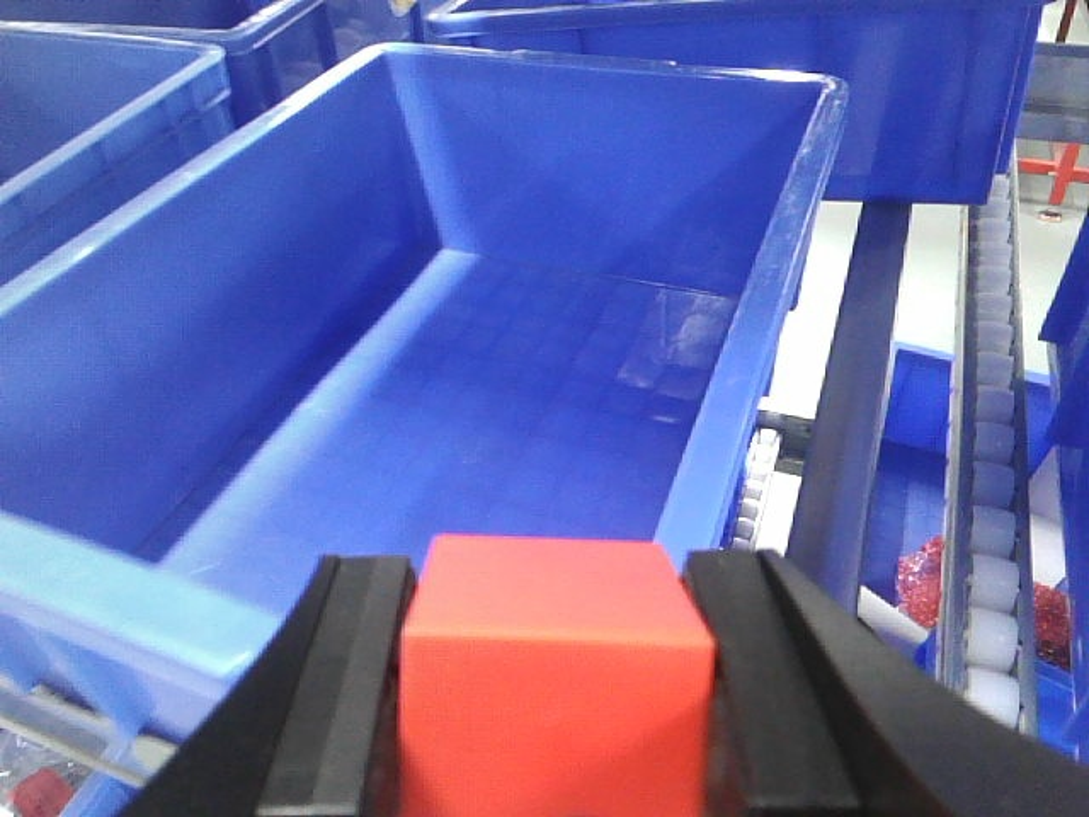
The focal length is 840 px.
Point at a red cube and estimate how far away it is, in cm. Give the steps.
Pixel: (553, 690)
Endpoints: (400, 675), (713, 675)
Apparent span = 713 - 400 = 313 px
Real span: about 3.4 cm
Distance = focal length * real span / apparent span = 840 * 3.4 / 313 = 9.1 cm
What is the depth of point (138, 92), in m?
0.693
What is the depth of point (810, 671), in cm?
8.9
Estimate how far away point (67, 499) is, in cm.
44.1
